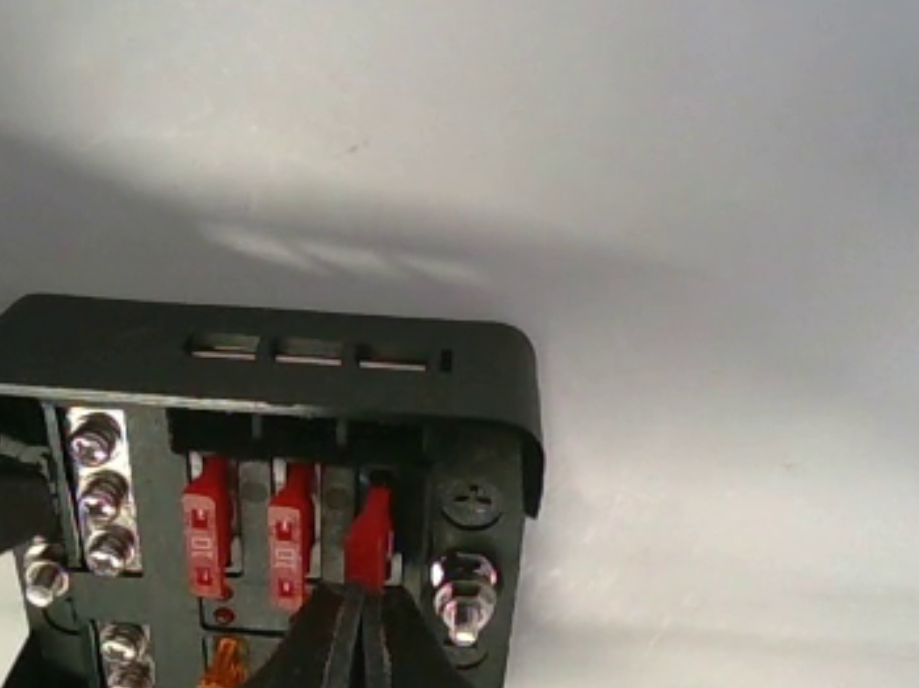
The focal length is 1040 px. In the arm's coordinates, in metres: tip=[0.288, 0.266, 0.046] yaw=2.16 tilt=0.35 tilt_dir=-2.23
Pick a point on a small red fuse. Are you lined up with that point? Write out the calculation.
Small red fuse: pixel (206, 505)
Where the gripper would land: (353, 554)
Error right in the image ≈ -0.020 m
Error up in the image ≈ 0.011 m
Image right, in the arm's axes = (cos(yaw), sin(yaw)) = (cos(2.16), sin(2.16)) = (-0.556, 0.831)
Image up, in the arm's axes = (-sin(yaw), cos(yaw)) = (-0.831, -0.556)
Move = error right × image right + error up × image up = -0.020 × (-0.556, 0.831) + 0.011 × (-0.831, -0.556) = (0.002, -0.023) m
Goal = tip + move = (0.288, 0.266) + (0.002, -0.023) = (0.290, 0.243) m
Distance to move = √(0.002² + (-0.023)²) = 0.023 m
Lined up (within 0.02 m)? 0.023 ≥ 0.02, so no
